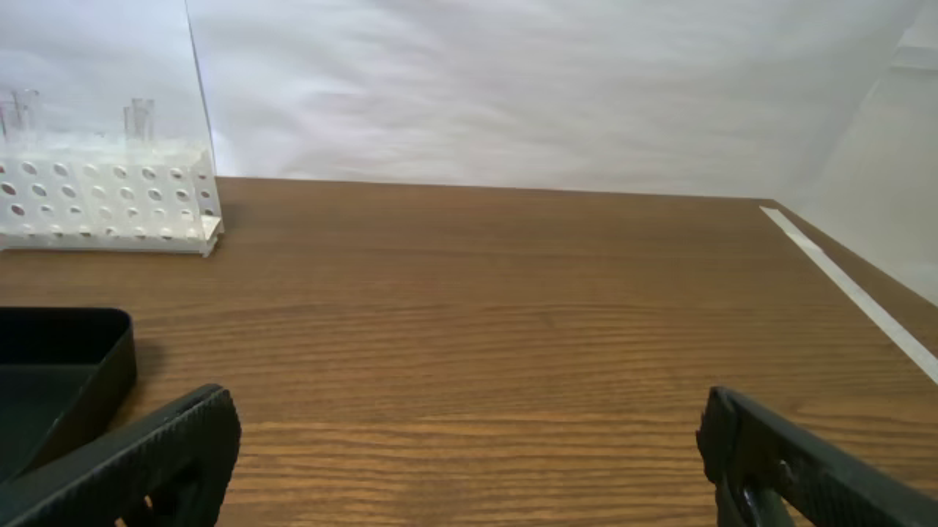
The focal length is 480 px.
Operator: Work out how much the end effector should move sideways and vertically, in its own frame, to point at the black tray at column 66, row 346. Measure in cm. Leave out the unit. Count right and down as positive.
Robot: [-26.6, 11.9]
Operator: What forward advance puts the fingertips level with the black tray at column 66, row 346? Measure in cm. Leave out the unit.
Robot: 17.2
